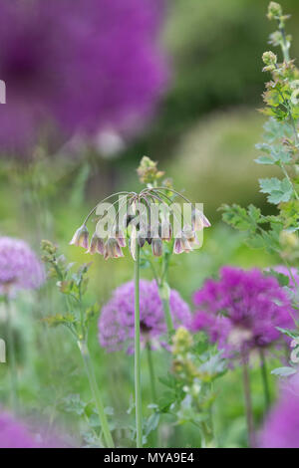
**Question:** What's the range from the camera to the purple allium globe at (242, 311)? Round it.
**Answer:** 35 inches.

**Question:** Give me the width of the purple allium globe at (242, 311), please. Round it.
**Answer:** 4 inches.

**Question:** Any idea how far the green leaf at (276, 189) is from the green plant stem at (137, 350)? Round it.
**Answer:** 8 inches.

